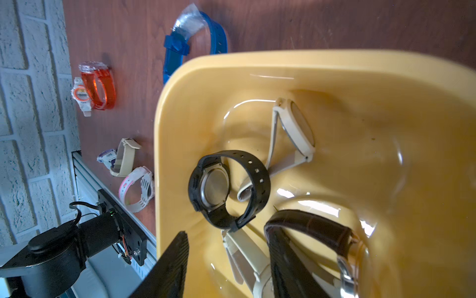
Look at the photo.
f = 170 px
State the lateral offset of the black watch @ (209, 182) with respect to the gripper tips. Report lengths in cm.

left: 1.9cm

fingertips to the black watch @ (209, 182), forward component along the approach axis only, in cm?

5.4cm

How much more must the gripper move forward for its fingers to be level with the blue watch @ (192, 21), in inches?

4.6in

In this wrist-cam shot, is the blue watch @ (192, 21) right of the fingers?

no

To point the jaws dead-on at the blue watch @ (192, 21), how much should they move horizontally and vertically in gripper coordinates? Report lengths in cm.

left: 3.5cm, up: 11.4cm

